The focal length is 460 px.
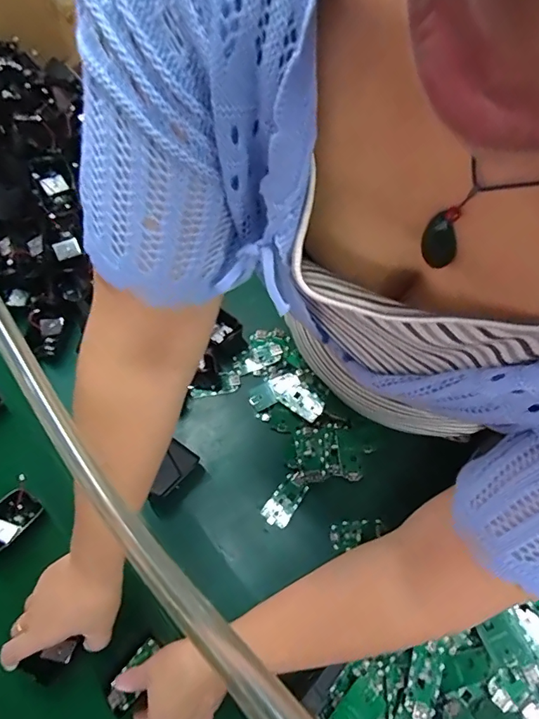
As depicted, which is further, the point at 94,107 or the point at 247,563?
the point at 247,563

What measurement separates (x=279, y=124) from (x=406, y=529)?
0.262m

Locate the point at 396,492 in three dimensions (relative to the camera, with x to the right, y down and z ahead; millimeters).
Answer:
(147, 155, 513)

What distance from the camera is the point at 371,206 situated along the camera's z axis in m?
0.228

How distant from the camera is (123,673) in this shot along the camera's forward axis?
411mm

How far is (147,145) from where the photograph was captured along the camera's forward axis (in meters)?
0.217

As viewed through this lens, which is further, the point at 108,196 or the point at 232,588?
the point at 232,588

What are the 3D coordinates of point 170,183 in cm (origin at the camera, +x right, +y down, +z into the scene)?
(-4.6, -8.2, 22.7)

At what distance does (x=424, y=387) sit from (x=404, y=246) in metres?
0.083

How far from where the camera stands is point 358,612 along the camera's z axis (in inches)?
11.60

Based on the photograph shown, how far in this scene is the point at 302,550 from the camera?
486 millimetres

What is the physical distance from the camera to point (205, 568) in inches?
18.77

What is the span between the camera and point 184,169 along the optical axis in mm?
222

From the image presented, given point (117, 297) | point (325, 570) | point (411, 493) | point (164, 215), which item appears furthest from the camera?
point (411, 493)

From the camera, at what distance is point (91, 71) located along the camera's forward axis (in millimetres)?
214

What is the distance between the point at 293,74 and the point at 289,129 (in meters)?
0.021

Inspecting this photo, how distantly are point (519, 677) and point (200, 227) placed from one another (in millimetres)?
468

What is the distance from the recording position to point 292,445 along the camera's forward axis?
54.0cm

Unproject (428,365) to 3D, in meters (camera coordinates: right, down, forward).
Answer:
(0.097, 0.004, 0.274)

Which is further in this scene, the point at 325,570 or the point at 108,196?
the point at 325,570

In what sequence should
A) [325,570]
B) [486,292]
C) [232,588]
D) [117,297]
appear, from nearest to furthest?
1. [486,292]
2. [117,297]
3. [325,570]
4. [232,588]

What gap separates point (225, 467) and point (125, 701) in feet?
0.793

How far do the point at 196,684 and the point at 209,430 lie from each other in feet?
0.882
